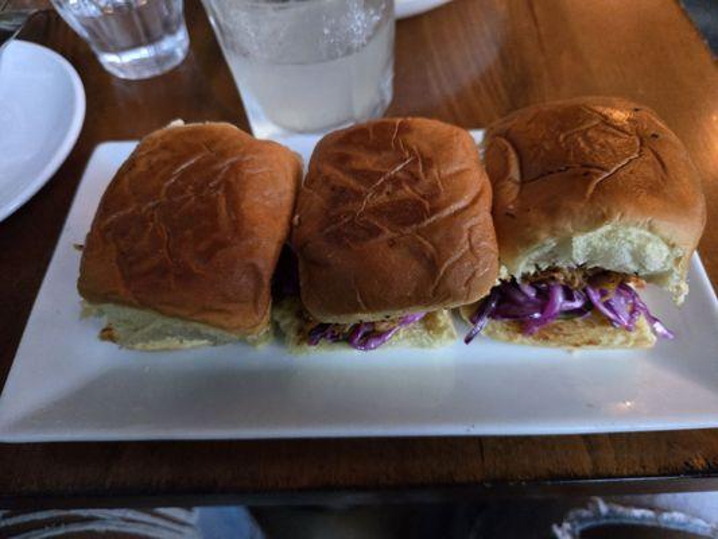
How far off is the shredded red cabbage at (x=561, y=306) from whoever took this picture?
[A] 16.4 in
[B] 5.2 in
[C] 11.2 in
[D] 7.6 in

[C] 11.2 in

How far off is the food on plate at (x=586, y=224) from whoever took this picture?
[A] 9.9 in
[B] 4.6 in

[A] 9.9 in

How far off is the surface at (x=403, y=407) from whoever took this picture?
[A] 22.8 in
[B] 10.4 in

[B] 10.4 in

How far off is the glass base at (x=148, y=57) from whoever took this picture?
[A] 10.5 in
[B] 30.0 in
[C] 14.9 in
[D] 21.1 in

[C] 14.9 in

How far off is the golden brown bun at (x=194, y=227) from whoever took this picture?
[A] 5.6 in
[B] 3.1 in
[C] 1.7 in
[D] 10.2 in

[D] 10.2 in

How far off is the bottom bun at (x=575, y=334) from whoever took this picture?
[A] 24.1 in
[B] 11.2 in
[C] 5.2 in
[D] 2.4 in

[B] 11.2 in

